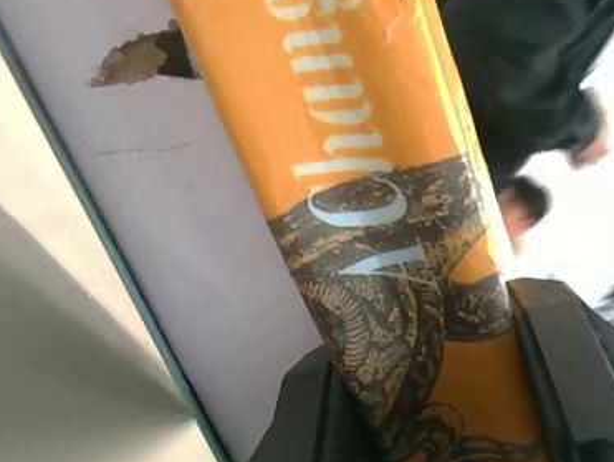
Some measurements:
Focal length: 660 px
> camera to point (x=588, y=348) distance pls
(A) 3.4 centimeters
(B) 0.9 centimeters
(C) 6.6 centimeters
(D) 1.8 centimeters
(C)
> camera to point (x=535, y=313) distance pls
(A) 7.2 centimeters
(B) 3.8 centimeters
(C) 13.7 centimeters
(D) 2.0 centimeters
(A)
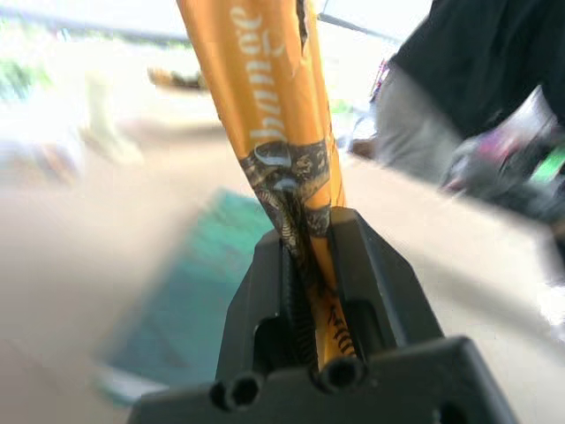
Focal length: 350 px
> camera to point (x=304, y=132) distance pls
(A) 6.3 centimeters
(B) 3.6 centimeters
(A)
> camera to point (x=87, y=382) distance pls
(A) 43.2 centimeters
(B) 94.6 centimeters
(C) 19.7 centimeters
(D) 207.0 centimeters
(C)
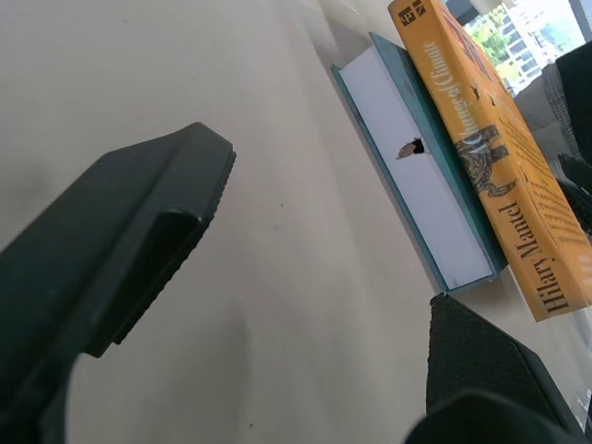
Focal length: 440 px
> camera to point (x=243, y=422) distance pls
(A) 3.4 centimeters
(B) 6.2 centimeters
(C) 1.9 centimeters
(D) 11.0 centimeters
(D)
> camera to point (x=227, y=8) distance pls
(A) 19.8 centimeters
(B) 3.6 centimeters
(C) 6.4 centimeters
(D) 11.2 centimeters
(A)
